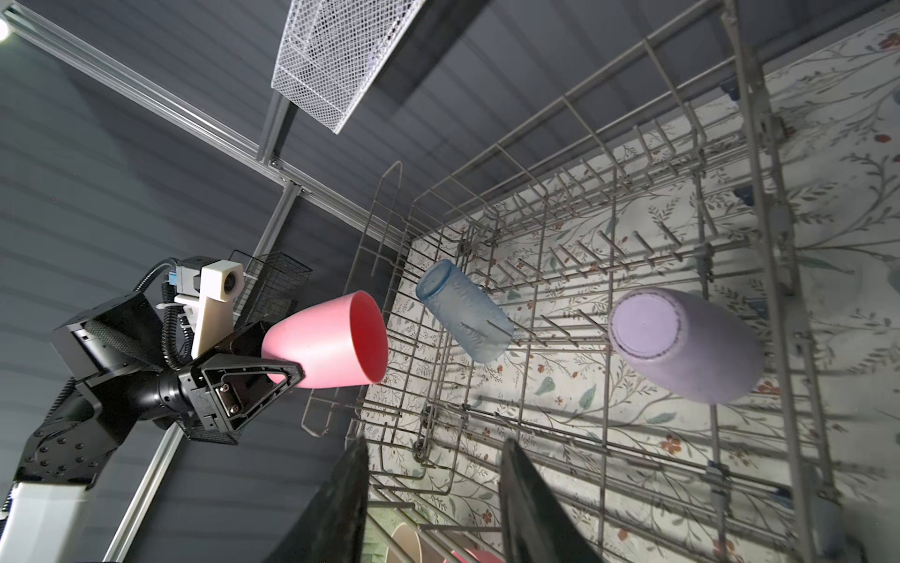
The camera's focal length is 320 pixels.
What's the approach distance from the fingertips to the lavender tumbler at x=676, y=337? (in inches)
4.0in

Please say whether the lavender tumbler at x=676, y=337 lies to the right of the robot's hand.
yep

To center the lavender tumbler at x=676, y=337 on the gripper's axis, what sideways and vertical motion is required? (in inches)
right by 6.0in, then down by 1.3in

